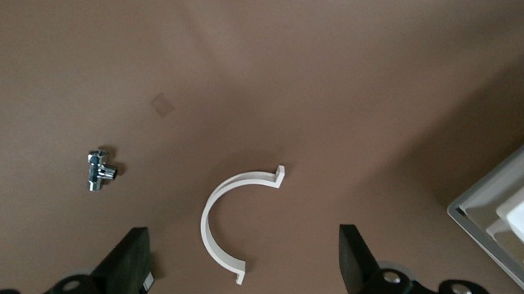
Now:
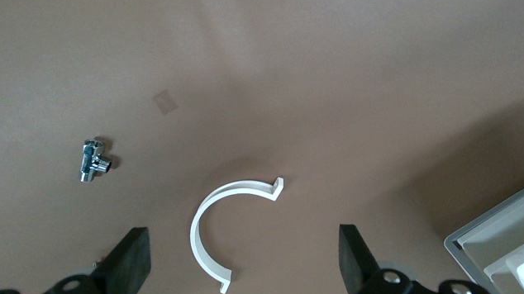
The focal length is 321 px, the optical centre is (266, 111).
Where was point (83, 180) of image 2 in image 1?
[92, 189]
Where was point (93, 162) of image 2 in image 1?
[100, 171]
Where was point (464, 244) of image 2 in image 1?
[466, 209]
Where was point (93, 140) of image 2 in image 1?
[97, 150]
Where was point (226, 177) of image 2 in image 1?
[229, 171]
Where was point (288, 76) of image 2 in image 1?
[276, 66]
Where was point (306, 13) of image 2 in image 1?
[287, 4]
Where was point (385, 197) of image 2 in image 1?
[385, 173]
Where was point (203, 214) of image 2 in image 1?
[211, 209]
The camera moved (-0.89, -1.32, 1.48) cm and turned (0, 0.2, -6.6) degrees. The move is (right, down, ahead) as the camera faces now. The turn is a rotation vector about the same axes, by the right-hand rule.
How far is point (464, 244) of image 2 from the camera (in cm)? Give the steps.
Same point in image 1: (466, 209)
Lens distortion: small
Without the rotation = (466, 209) rotated by (0, -0.2, 6.6) degrees = (452, 231)
Shift in y = 231 - 244 = -13 px
Pixels from centre = 231 - 111 = 120 px
Depth = (focal length · move down - pixels from centre · move ahead) / shift = (321 · (-1.32) - 120 · 1.48) / (-13) = (-423.72 - 177.6) / (-13) = -601.32 / (-13) = 46.3 cm
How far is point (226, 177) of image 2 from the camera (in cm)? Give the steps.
Same point in image 1: (229, 171)
Lens distortion: small
Without the rotation = (229, 171) rotated by (0, -0.2, 6.6) degrees = (221, 166)
Shift in y = 166 - 177 = -11 px
Pixels from centre = 166 - 111 = 55 px
Depth = (focal length · move down - pixels from centre · move ahead) / shift = (321 · (-1.32) - 55 · 1.48) / (-11) = (-423.72 - 81.4) / (-11) = -505.12 / (-11) = 45.9 cm
